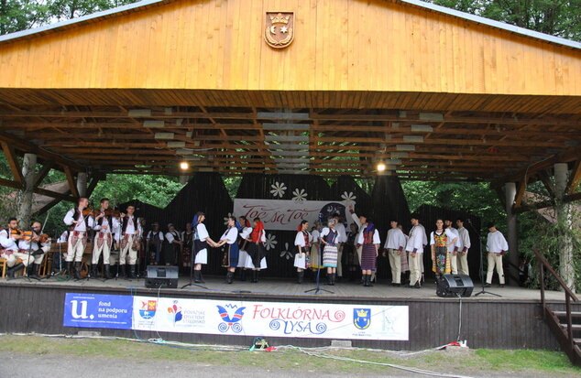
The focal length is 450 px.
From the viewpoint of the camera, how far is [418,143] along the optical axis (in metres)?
10.1

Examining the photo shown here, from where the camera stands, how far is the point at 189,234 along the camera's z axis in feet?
43.3

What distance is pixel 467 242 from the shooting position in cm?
1055

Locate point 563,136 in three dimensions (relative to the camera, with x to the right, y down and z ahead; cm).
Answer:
(568, -109, 944)

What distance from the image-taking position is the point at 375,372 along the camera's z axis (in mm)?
6285

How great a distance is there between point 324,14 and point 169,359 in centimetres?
573

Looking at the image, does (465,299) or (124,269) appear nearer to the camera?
(465,299)

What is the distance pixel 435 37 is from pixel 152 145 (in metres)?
7.15

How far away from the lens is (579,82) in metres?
6.75

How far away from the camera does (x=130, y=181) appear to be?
66.0 ft

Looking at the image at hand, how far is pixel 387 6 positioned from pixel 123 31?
13.6 ft

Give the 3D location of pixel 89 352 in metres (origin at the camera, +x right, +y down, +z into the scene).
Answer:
(-3.04, 2.48, 6.86)

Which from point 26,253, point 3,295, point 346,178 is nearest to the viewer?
point 3,295

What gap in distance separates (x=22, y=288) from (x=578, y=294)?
11064mm

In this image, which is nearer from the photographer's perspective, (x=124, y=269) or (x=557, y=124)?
(x=557, y=124)

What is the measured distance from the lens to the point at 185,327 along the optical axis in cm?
766

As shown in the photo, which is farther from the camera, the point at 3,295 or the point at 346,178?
the point at 346,178

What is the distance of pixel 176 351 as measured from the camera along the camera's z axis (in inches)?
280

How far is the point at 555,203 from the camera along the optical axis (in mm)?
10703

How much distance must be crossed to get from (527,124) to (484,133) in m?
1.01

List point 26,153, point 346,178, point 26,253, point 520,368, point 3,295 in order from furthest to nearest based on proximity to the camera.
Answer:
point 346,178 → point 26,153 → point 26,253 → point 3,295 → point 520,368

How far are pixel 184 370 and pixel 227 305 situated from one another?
1655 mm

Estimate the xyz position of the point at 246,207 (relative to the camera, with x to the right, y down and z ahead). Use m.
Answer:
(-1.36, 0.56, 13.91)
